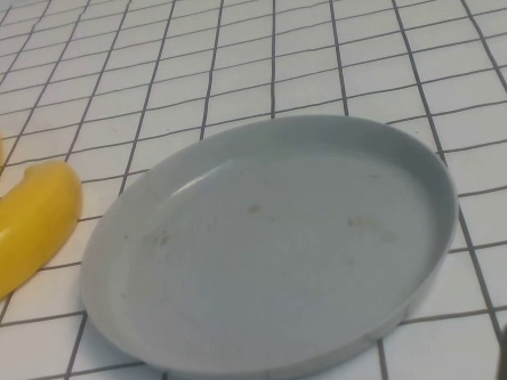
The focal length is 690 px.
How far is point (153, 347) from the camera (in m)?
0.33
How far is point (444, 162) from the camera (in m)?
0.38
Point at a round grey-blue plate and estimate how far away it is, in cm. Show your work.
Pixel: (270, 245)
Opposite edges: (80, 279), (456, 223)
Size in pixels = √((456 − 80)² + (279 − 223)²) = 380 px
Actual size ≈ 18.5 cm
Depth = focal length × actual size / size in pixels = 690 × 18.5 / 380 = 33.6 cm
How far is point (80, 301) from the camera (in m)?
0.37
